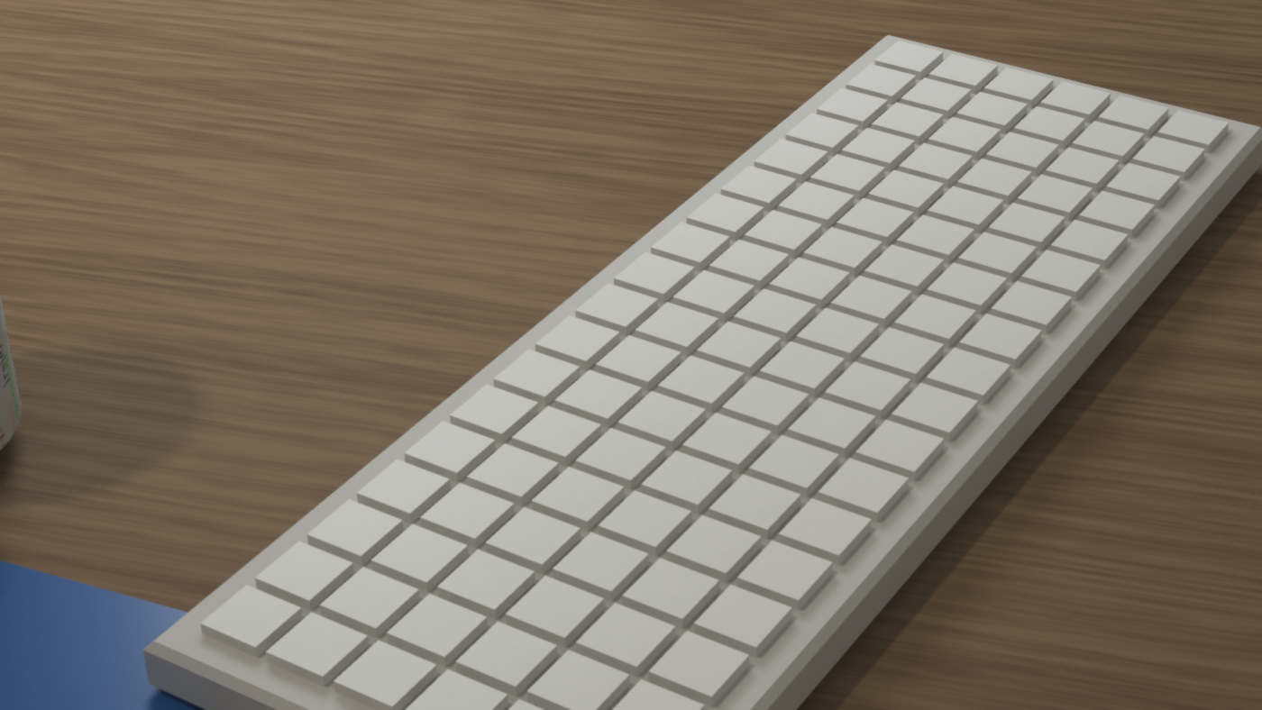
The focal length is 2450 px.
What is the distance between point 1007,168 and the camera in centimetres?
71.5

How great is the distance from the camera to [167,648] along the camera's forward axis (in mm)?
549

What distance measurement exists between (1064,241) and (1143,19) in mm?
187

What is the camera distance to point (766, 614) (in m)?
0.55

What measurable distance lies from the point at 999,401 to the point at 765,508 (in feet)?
0.25

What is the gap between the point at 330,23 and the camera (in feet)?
2.79

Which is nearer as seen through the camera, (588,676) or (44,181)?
(588,676)

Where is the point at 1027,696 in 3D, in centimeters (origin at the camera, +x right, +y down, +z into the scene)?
(8.9, 7.7, 55.2)

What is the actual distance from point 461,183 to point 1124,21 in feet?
0.80

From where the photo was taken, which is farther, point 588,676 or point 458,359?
point 458,359

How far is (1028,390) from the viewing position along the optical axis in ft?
2.05

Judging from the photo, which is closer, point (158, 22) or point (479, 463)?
point (479, 463)

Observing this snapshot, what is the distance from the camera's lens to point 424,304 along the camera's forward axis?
2.285 feet

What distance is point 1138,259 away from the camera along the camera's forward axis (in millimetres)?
677

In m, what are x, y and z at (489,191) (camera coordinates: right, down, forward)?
(-0.043, -0.050, 0.750)

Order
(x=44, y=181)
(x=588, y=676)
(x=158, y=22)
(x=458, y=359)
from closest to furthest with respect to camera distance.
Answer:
1. (x=588, y=676)
2. (x=458, y=359)
3. (x=44, y=181)
4. (x=158, y=22)

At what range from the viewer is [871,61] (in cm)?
78.2

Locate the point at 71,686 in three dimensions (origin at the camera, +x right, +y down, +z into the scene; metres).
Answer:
(-0.128, 0.076, 0.560)

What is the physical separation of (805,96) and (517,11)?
0.12 m

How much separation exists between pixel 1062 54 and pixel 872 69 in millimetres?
84

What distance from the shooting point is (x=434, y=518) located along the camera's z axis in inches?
22.89

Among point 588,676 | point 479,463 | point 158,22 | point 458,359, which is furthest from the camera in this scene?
point 158,22

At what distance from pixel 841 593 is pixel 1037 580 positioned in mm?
57
